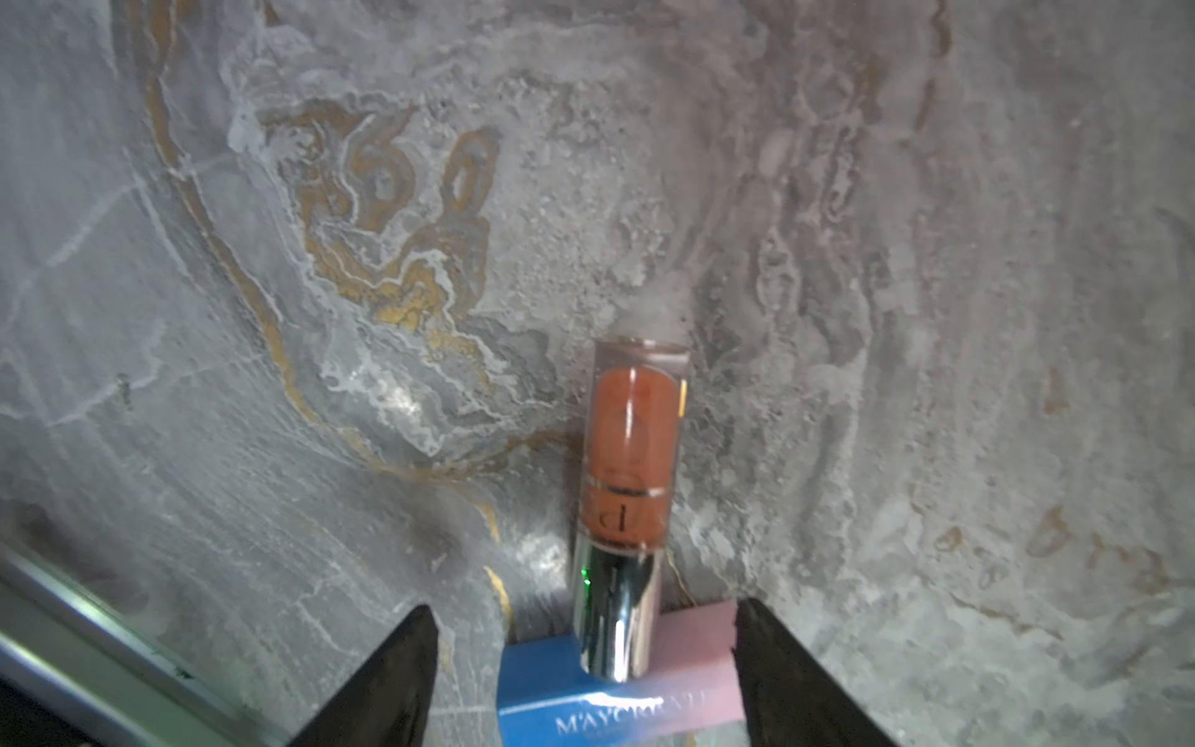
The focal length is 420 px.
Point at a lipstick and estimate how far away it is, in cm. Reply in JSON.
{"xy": [637, 457], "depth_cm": 9.0}
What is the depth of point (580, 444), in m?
0.108
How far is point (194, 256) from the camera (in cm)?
9.2
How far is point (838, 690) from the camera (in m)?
0.067
